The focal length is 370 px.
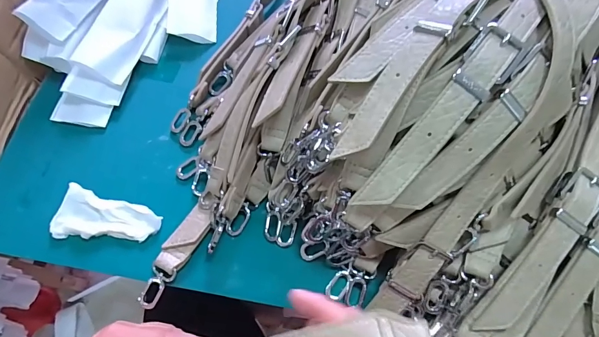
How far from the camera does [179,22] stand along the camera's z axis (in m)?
0.448

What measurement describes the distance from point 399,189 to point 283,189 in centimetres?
11.6

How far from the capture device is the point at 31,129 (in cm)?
38.9

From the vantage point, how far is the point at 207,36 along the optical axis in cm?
45.3

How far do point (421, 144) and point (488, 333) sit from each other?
0.173 metres

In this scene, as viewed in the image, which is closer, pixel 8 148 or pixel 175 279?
pixel 175 279

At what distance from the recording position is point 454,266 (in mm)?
311

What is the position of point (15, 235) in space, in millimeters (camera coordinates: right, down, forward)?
(-263, 63, 343)

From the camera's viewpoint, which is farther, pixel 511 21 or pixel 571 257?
pixel 571 257

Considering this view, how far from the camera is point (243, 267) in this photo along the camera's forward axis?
1.134 feet

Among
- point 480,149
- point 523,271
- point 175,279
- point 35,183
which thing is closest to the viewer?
point 480,149

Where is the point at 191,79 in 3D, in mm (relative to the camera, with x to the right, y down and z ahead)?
(-127, -105, 434)

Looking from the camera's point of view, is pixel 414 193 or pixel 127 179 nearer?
pixel 414 193

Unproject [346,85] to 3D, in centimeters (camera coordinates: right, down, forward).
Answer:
(3.6, -6.4, 28.7)

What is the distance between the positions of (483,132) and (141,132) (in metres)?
0.332

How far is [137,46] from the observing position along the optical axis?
0.419 metres

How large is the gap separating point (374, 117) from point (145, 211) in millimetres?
233

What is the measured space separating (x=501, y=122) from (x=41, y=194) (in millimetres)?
409

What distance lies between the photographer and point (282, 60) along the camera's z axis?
1.133 ft

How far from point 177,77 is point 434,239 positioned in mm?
328

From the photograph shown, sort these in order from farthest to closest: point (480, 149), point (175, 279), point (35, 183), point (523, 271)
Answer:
point (35, 183) > point (175, 279) > point (523, 271) > point (480, 149)

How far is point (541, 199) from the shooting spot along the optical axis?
12.98 inches

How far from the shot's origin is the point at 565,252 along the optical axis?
0.299 metres
